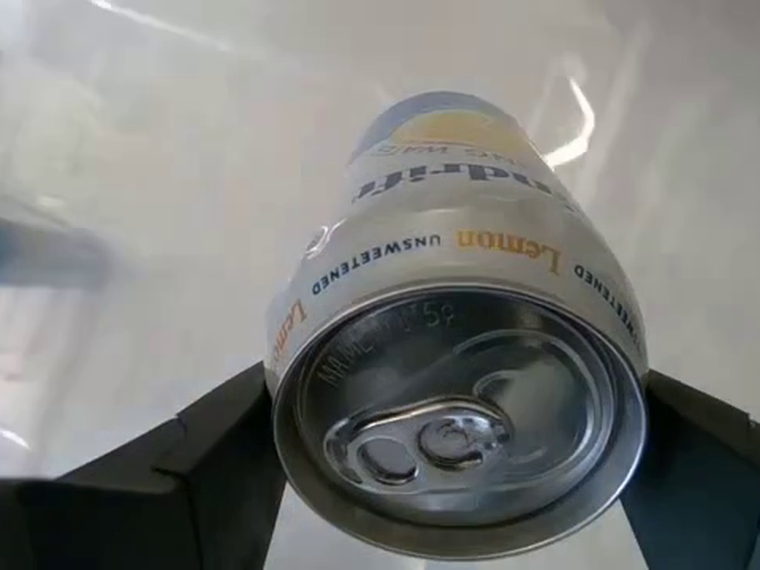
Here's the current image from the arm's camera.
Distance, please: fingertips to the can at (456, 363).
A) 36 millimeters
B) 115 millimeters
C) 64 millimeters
A) 36 millimeters
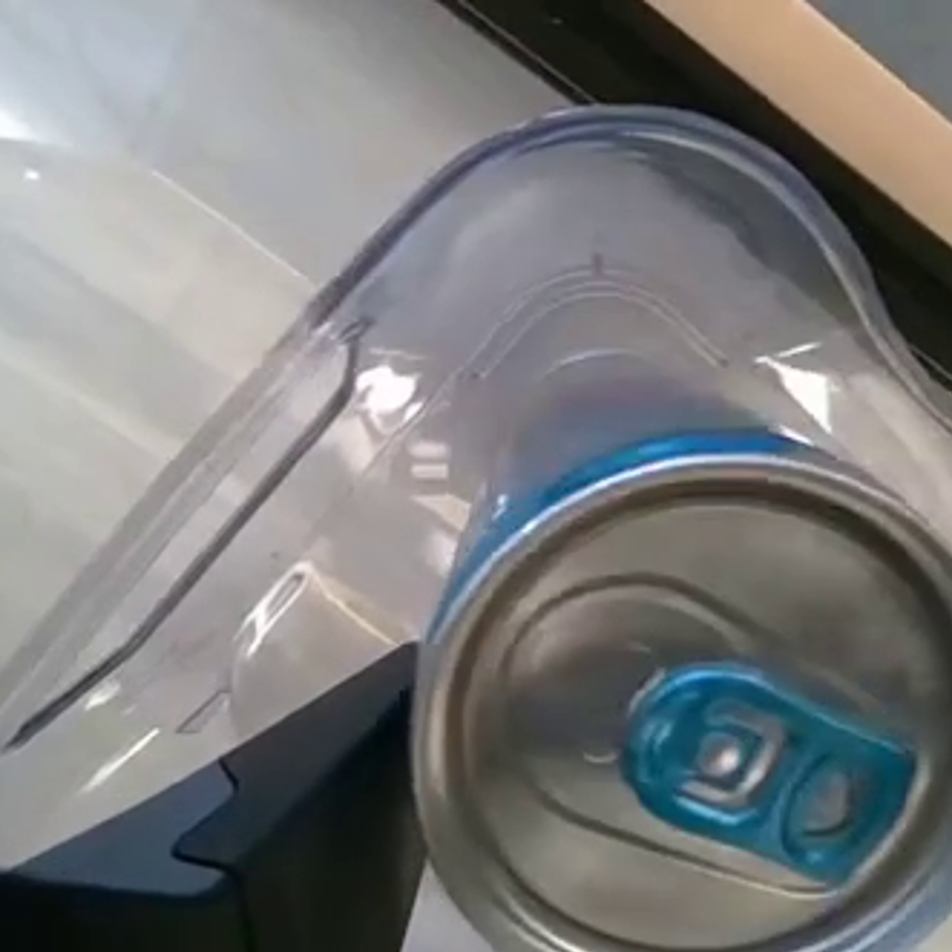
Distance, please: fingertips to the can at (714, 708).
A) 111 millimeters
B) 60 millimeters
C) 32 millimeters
C) 32 millimeters
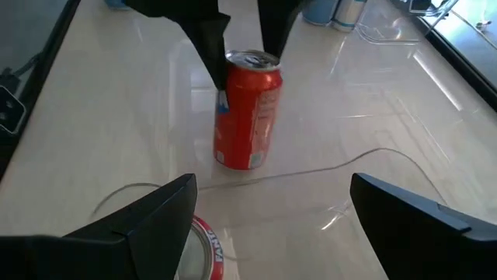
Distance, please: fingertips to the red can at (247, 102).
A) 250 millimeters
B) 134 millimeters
B) 134 millimeters
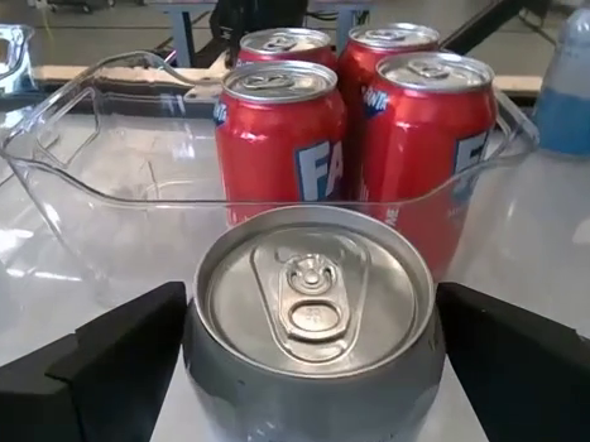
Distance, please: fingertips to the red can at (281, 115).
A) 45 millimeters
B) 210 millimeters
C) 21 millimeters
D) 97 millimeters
D) 97 millimeters
